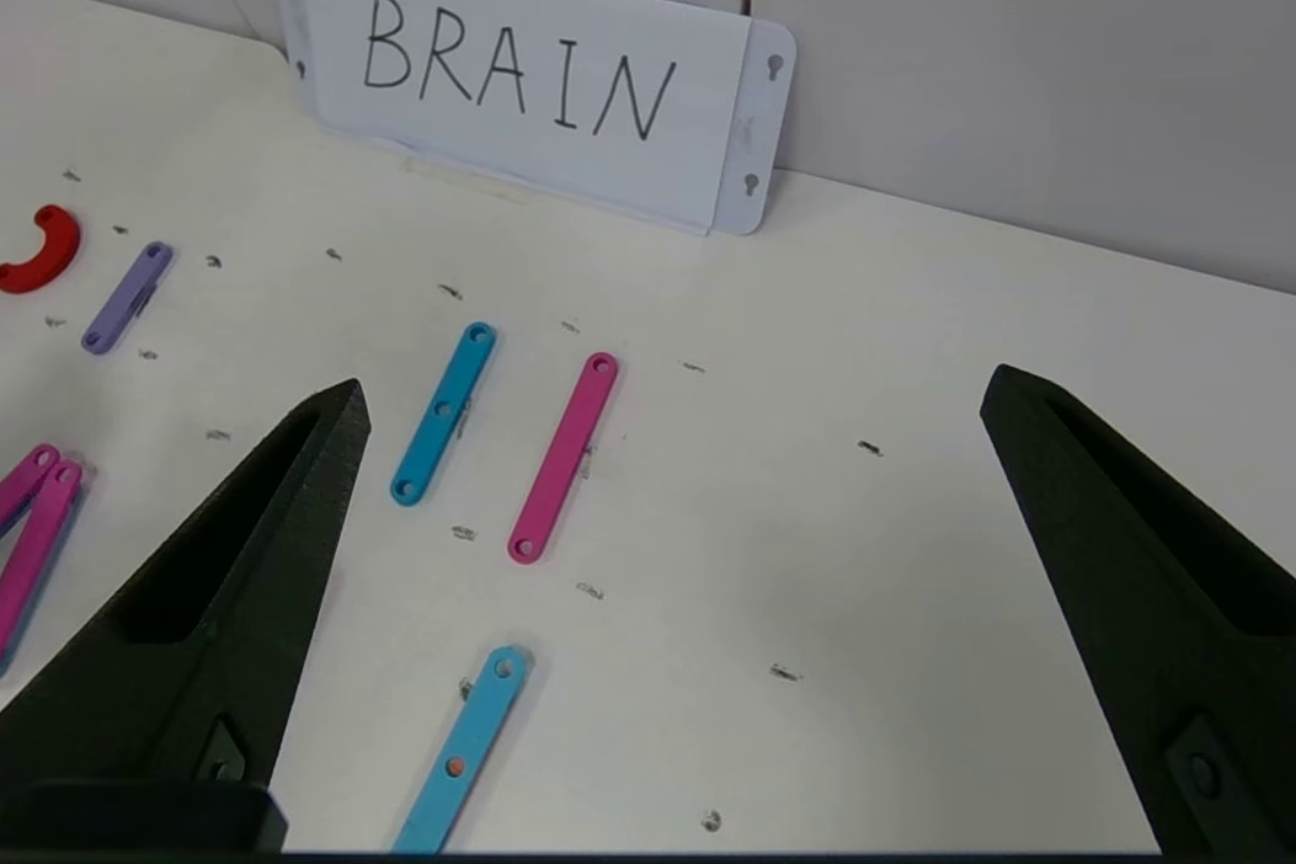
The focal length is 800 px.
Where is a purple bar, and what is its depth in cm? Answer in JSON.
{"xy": [124, 296], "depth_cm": 52.5}
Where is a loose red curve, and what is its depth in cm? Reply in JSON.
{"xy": [60, 254], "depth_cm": 54.7}
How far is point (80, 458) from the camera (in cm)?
48.5
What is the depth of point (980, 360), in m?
0.440
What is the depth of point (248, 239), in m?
0.540
